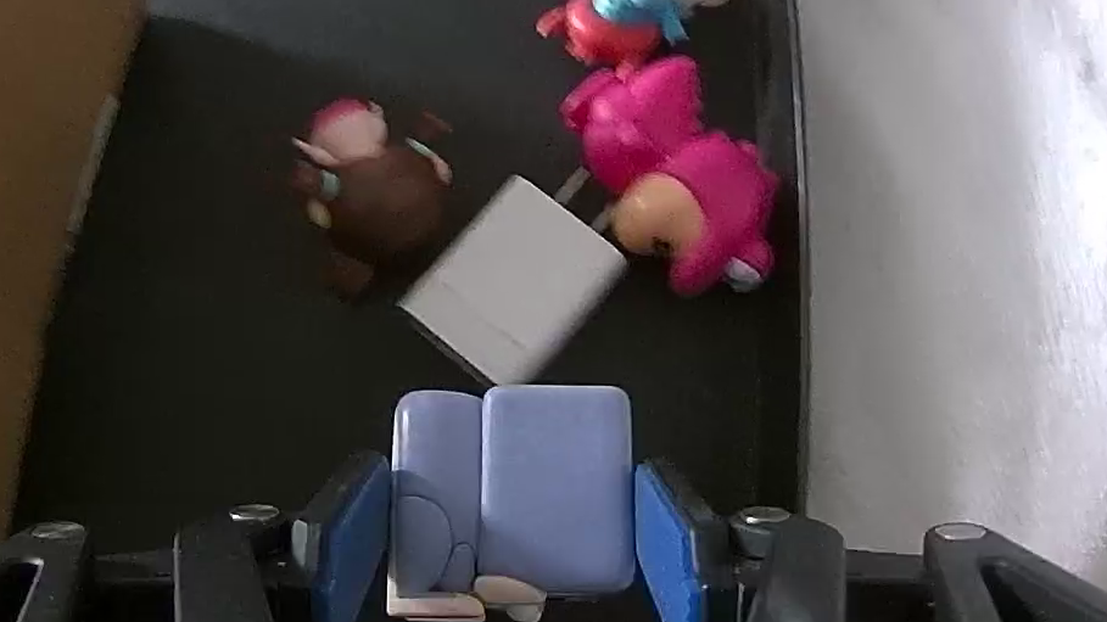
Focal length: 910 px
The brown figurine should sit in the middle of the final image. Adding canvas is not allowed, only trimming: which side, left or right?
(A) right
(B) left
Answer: (A)
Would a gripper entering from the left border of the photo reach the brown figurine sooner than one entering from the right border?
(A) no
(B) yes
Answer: (B)
